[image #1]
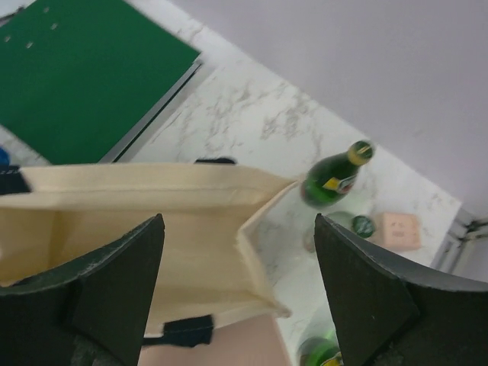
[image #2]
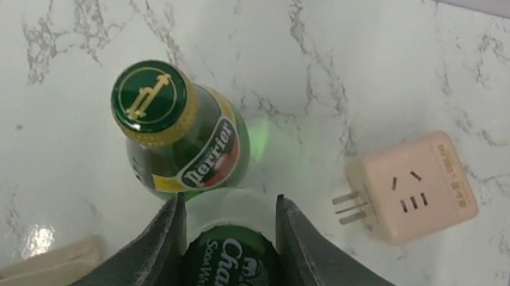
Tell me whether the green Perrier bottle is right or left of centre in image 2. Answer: Left
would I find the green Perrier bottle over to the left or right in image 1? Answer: Right
